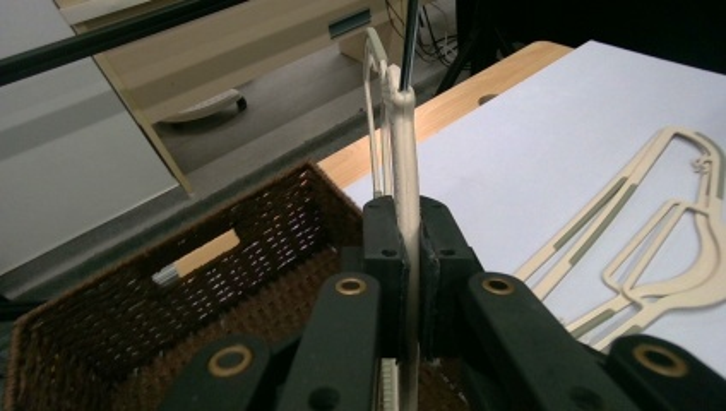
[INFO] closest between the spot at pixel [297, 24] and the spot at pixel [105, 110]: The spot at pixel [105, 110]
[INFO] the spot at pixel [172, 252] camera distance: 31.5 cm
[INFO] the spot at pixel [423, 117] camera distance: 61.1 cm
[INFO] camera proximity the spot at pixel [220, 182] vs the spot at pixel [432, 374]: The spot at pixel [432, 374]
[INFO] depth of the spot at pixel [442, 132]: 54.8 cm
